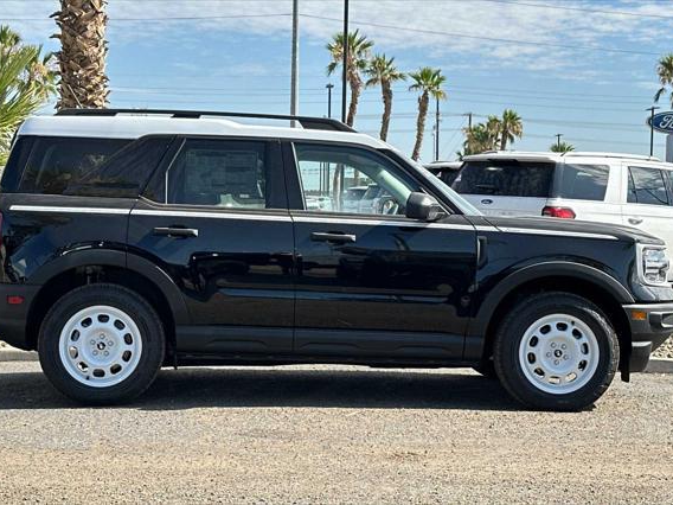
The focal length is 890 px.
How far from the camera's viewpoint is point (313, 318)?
628cm

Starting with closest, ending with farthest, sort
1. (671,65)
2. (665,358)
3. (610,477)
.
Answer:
(610,477) → (665,358) → (671,65)

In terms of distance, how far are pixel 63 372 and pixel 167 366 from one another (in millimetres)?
1235

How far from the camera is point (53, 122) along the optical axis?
643 centimetres

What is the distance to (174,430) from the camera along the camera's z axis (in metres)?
5.67

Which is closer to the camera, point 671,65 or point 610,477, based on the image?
point 610,477

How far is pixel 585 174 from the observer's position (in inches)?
458

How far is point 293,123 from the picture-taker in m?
6.83

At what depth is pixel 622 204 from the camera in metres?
11.7

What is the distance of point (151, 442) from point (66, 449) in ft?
1.61

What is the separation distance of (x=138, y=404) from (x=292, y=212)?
1.79m

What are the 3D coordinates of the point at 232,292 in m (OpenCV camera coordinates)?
(-0.73, 0.28, 6.25)

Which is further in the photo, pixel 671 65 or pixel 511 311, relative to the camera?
pixel 671 65

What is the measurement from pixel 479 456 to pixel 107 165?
3.32m

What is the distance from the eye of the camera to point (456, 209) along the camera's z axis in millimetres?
6469

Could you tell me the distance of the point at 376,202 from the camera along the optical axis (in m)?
6.45

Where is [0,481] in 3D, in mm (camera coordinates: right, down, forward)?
(-1737, 1186, 4562)

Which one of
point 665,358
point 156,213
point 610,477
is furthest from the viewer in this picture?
point 665,358

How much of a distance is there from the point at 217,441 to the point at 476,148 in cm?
6502

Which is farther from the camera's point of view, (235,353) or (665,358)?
(665,358)

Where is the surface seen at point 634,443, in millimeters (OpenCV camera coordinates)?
(1880, 1208, 5604)

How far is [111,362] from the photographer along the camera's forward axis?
20.6ft

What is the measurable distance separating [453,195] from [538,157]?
535 centimetres
